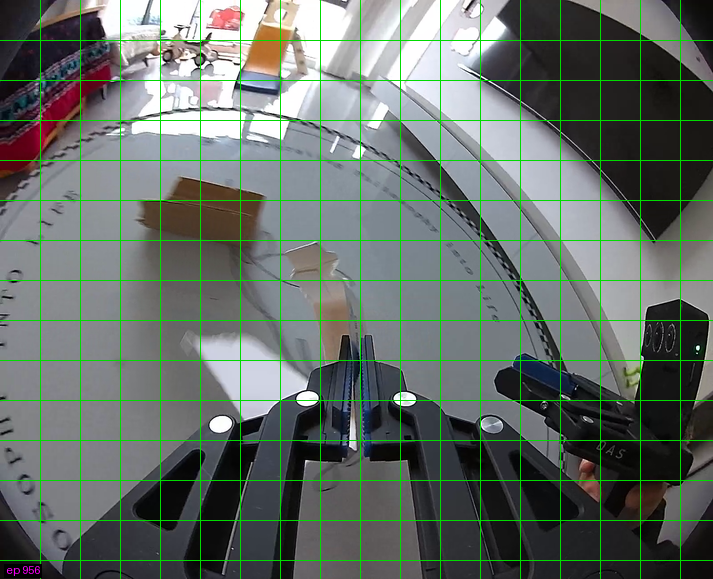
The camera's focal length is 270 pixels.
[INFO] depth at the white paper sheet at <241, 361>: 16.3 centimeters
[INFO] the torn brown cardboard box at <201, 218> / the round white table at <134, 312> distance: 8.5 centimeters
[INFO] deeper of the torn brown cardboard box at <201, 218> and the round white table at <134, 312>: the torn brown cardboard box
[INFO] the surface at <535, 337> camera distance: 34.2 centimeters
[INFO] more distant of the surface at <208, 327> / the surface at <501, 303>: the surface at <501, 303>
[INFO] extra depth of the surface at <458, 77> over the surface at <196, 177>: 123.4 centimeters
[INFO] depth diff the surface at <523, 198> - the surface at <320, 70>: -145.7 centimeters
